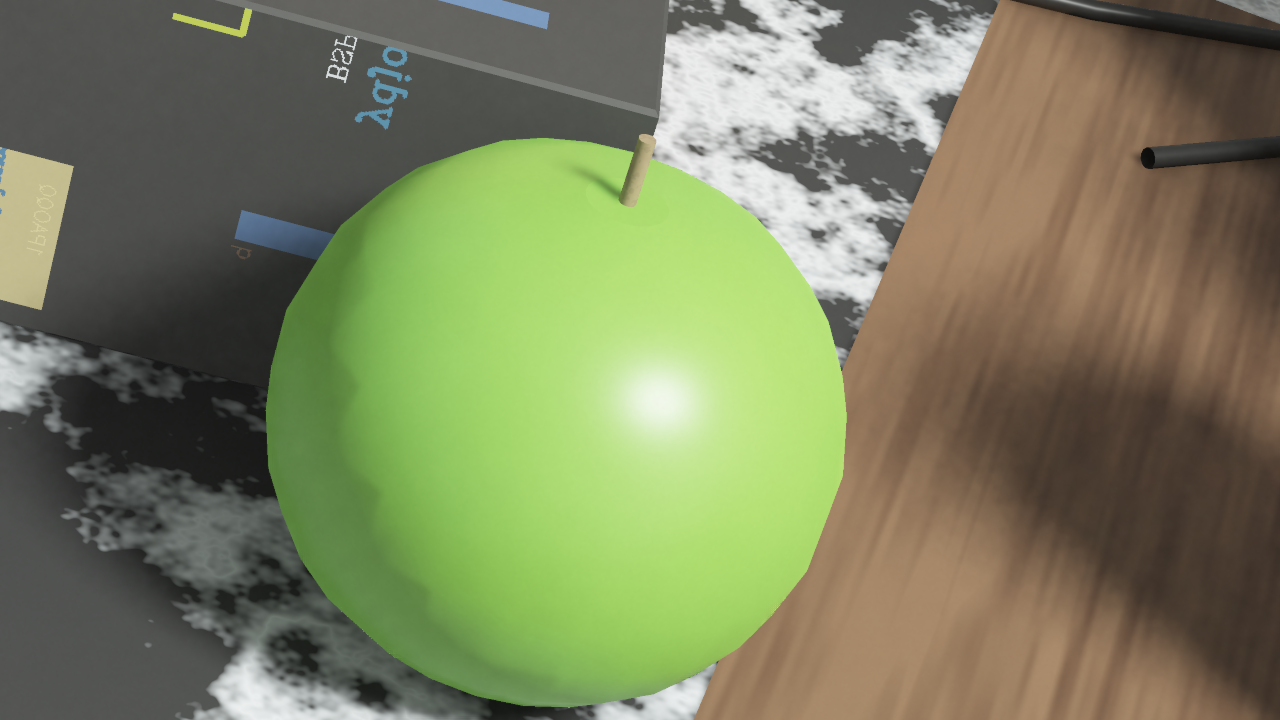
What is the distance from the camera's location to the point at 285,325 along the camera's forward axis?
0.510 m

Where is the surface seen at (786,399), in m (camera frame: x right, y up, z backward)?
(0.020, -0.005, -0.493)

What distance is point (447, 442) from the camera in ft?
1.575

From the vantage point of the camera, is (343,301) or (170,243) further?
(170,243)

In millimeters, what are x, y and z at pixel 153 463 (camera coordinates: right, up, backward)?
(-73, -15, -549)

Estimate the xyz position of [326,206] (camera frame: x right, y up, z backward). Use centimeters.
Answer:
(-4.7, 2.3, -55.3)

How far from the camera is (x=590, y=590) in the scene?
48.4cm

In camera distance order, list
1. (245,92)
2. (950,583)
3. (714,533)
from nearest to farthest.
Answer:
(714,533) < (245,92) < (950,583)

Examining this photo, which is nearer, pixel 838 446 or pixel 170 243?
pixel 838 446

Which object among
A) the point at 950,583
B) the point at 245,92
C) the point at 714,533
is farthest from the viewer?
the point at 950,583

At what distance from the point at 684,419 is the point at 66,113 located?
12.0cm

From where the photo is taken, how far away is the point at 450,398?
480mm

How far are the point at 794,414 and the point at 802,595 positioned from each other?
0.077 m

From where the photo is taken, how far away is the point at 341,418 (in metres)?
0.489

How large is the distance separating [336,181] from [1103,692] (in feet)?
0.463

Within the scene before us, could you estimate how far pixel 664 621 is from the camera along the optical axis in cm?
49.1

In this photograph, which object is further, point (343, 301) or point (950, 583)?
point (950, 583)

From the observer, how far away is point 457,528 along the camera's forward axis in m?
0.482

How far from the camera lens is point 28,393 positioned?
555 millimetres

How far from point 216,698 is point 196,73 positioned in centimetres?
9.5

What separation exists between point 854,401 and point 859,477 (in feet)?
0.072

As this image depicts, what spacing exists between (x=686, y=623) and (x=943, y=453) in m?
0.125

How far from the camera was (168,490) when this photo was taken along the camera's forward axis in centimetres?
54.5
